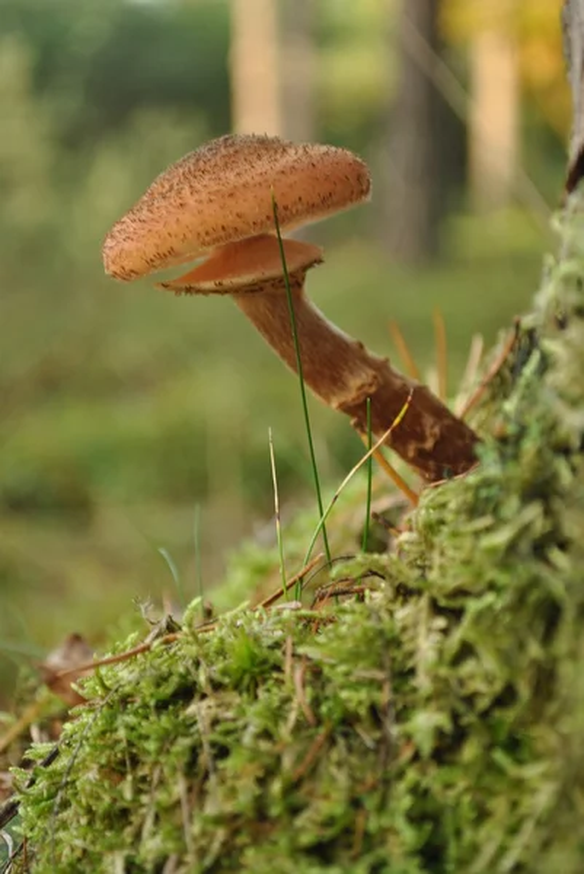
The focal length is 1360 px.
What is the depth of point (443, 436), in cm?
28.0
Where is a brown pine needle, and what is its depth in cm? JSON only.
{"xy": [178, 634], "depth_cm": 22.3}
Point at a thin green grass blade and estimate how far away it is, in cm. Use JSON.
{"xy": [302, 382], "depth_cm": 24.1}
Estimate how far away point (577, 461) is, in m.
0.190
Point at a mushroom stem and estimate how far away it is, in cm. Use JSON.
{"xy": [360, 383], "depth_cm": 27.6}
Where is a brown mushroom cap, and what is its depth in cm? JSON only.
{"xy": [232, 200], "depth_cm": 23.7}
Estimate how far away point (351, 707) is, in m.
0.197
